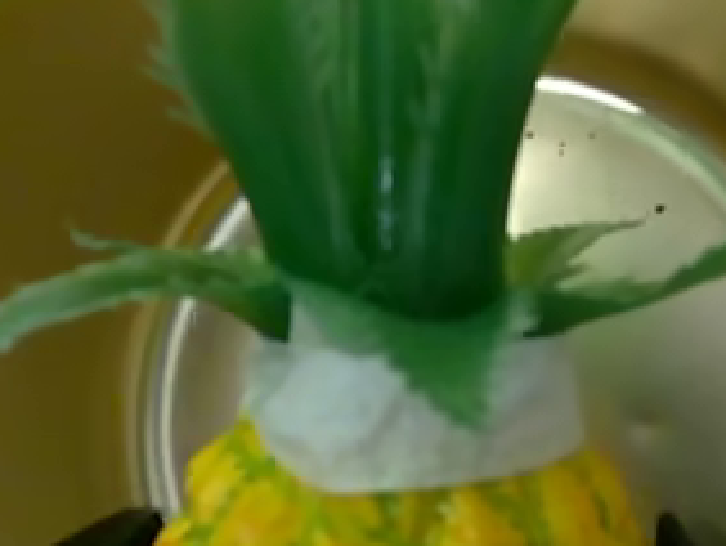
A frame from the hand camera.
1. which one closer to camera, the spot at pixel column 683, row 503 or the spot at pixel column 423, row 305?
The spot at pixel column 423, row 305.
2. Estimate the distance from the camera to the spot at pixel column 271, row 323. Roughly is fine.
0.10m.
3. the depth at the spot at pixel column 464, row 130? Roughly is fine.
0.09m.
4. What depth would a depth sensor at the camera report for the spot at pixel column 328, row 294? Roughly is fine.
0.09m.
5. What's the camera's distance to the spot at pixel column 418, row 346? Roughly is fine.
0.09m.
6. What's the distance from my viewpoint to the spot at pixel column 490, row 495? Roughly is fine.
0.09m.
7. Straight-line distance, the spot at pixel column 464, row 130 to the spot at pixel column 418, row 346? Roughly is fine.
0.02m.
